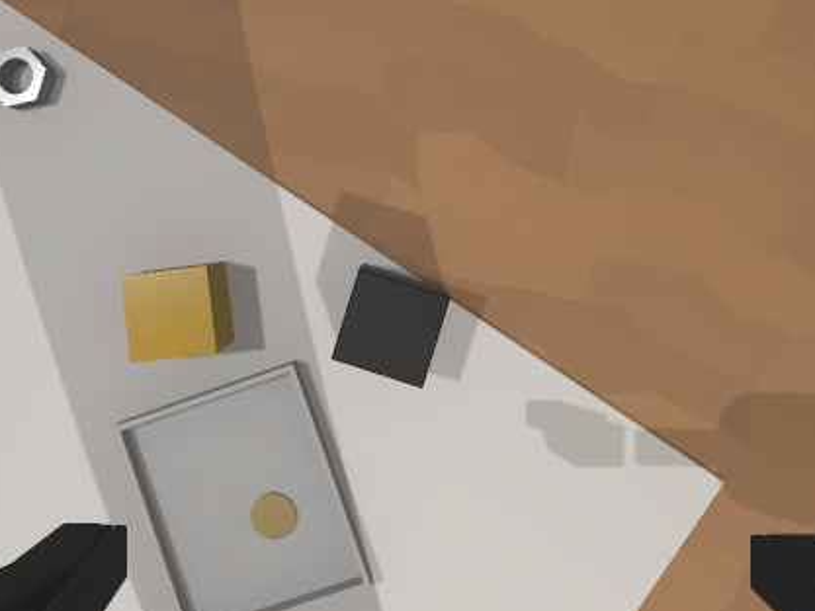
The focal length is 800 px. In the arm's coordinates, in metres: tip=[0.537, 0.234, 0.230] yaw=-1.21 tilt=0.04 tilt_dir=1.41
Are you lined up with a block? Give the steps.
Block: pixel (391, 325)
Spot straight below the gripper: (415, 357)
Gap right in the image ≈ -0.010 m
Gap up in the image ≈ 0.013 m
Image right, in the arm's axes = (cos(yaw), sin(yaw)) = (cos(-1.21), sin(-1.21)) = (0.353, -0.936)
Image up, in the arm's axes = (-sin(yaw), cos(yaw)) = (0.936, 0.353)
Move = gap right * image right + gap up * image up = -0.010 * (0.353, -0.936) + 0.013 * (0.936, 0.353) = (0.009, 0.014) m
Target = tip + move = (0.537, 0.234) + (0.009, 0.014) = (0.546, 0.248) m
Length of the move = sqrt(0.009^2 + 0.014^2) = 0.017 m
Lined up (within 0.02 m)? 0.017 < 0.02, so yes
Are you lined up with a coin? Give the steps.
Coin: pixel (274, 516)
Spot straight below the gripper: (415, 357)
Gap right in the image ≈ -0.064 m
Gap up in the image ≈ -0.079 m
Image right, in the arm's axes = (cos(yaw), sin(yaw)) = (cos(-1.21), sin(-1.21)) = (0.353, -0.936)
Image up, in the arm's axes = (-sin(yaw), cos(yaw)) = (0.936, 0.353)
Move = gap right * image right + gap up * image up = -0.064 * (0.353, -0.936) + (-0.079) * (0.936, 0.353) = (-0.097, 0.032) m
Target = tip + move = (0.537, 0.234) + (-0.097, 0.032) = (0.440, 0.266) m
Length of the move = sqrt((-0.097)^2 + 0.032^2) = 0.102 m
Lined up (within 0.02 m)? 0.102 >= 0.02, so no
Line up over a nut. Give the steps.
Nut: pixel (6, 71)
Spot straight below the gripper: (415, 357)
Gap right in the image ≈ -0.192 m
Gap up in the image ≈ 0.127 m
Image right, in the arm's axes = (cos(yaw), sin(yaw)) = (cos(-1.21), sin(-1.21)) = (0.353, -0.936)
Image up, in the arm's axes = (-sin(yaw), cos(yaw)) = (0.936, 0.353)
Move = gap right * image right + gap up * image up = -0.192 * (0.353, -0.936) + 0.127 * (0.936, 0.353) = (0.051, 0.225) m
Target = tip + move = (0.537, 0.234) + (0.051, 0.225) = (0.588, 0.459) m
Length of the move = sqrt(0.051^2 + 0.225^2) = 0.231 m
Lined up already (within 0.02 m)? 0.231 >= 0.02, so no
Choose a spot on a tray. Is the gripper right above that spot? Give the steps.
Tray: pixel (215, 490)
Spot straight below the gripper: (415, 357)
Gap right in the image ≈ -0.091 m
Gap up in the image ≈ -0.069 m
Image right, in the arm's axes = (cos(yaw), sin(yaw)) = (cos(-1.21), sin(-1.21)) = (0.353, -0.936)
Image up, in the arm's axes = (-sin(yaw), cos(yaw)) = (0.936, 0.353)
Move = gap right * image right + gap up * image up = -0.091 * (0.353, -0.936) + (-0.069) * (0.936, 0.353) = (-0.097, 0.061) m
Target = tip + move = (0.537, 0.234) + (-0.097, 0.061) = (0.440, 0.295) m
Length of the move = sqrt((-0.097)^2 + 0.061^2) = 0.115 m
Lined up (within 0.02 m)? 0.115 >= 0.02, so no
